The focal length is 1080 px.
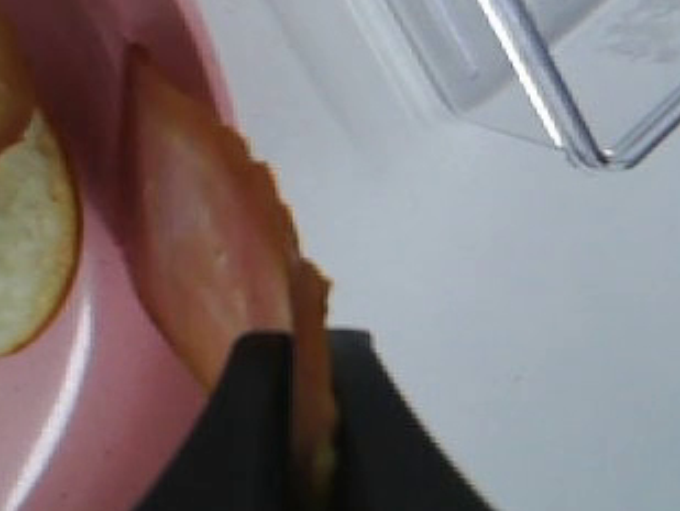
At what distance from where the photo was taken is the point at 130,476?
212 mm

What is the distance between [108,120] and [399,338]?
9.5cm

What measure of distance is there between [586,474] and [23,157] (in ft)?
0.61

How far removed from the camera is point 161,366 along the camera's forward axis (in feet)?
0.69

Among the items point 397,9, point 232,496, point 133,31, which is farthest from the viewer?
point 397,9

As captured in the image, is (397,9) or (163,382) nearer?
(163,382)

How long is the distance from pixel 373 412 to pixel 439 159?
0.17 meters

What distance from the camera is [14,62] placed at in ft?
0.57

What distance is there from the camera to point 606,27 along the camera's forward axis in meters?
0.26

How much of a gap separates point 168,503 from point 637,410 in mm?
240

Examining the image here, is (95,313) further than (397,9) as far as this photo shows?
No

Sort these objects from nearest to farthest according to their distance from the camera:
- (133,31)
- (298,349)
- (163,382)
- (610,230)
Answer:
(298,349), (133,31), (163,382), (610,230)

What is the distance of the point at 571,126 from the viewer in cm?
21.1

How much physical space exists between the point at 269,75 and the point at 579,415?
0.13m

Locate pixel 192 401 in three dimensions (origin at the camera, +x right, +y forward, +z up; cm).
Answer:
(-2.8, 20.7, -2.7)

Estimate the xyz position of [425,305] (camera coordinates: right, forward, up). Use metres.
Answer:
(0.020, 0.264, -0.012)

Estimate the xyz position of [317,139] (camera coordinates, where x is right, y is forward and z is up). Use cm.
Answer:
(-0.5, 24.1, 2.6)

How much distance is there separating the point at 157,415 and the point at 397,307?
2.79 inches

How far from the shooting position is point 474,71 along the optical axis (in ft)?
0.84

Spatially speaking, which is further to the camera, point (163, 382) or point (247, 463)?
point (163, 382)

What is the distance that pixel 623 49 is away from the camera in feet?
0.83

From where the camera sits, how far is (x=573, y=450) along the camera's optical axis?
296mm

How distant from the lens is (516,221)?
0.899 ft
